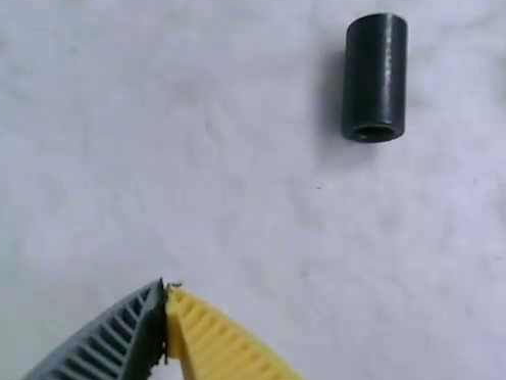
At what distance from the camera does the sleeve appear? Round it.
13 cm.
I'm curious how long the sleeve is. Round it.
4 cm.
